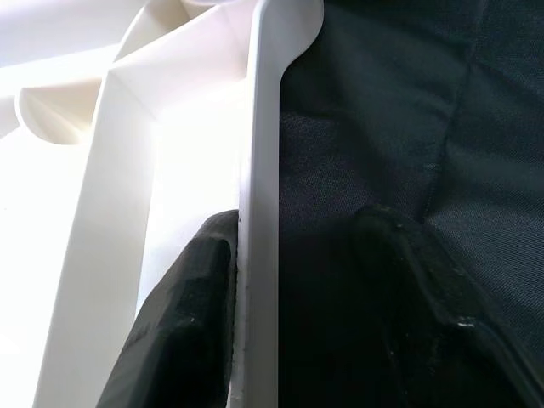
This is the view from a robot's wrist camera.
Tell me which of the surface at 164,76 and the surface at 280,316 is more distant from the lens.

the surface at 164,76

Estimate the camera's range to the surface at 264,240. Report lengths in m.

0.085m

Is the camera closer to the surface at 218,218 than to the surface at 285,65? Return a boolean.

true

Find the depth of the surface at 174,40. Report lengths in m.

0.124m

what depth is the surface at 423,61 at
Report lengths in m.

0.125m

